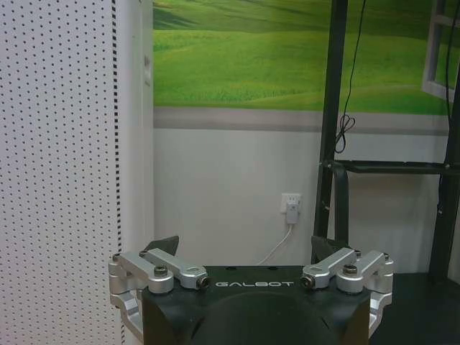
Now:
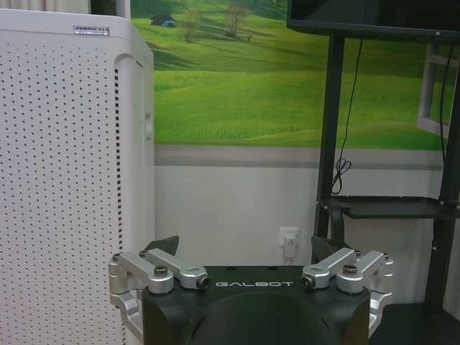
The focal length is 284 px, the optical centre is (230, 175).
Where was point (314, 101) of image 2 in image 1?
[317, 63]
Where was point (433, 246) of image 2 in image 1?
[439, 210]
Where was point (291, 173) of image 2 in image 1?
[293, 137]
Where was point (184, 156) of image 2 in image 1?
[184, 118]
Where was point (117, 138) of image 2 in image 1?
[115, 66]
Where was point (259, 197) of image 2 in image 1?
[261, 162]
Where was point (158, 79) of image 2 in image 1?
[157, 38]
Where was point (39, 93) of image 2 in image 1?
[32, 16]
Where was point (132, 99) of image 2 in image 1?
[130, 28]
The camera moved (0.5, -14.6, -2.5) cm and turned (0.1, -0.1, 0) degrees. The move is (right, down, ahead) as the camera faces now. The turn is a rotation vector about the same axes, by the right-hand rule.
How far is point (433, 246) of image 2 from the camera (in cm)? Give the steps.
Match in image 1: (439, 210)
Lens distortion: small
Without the rotation = (439, 210) rotated by (-0.1, 0.1, 0) degrees = (440, 211)
Parallax in y = 211 − 246 = -35 px
Pixels from centre = 211 − 175 = 36 px
Depth = (focal length × move down − pixels from centre × move ahead) ÷ parallax = (284 × (-14.6) − 36 × (-2.5)) ÷ (-35) = (-4146.4 − (-90)) ÷ (-35) = -4056.4 ÷ (-35) = 115.9 cm
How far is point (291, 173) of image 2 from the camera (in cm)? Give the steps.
Match in image 1: (293, 137)
Lens distortion: small
Without the rotation = (293, 137) rotated by (-0.1, 0.1, 0) degrees = (294, 137)
Parallax in y = 137 − 173 = -36 px
Pixels from centre = 137 − 175 = -38 px
Depth = (focal length × move down − pixels from centre × move ahead) ÷ parallax = (284 × (-14.6) − (-38) × (-2.5)) ÷ (-36) = (-4146.4 − 95) ÷ (-36) = -4241.4 ÷ (-36) = 117.8 cm
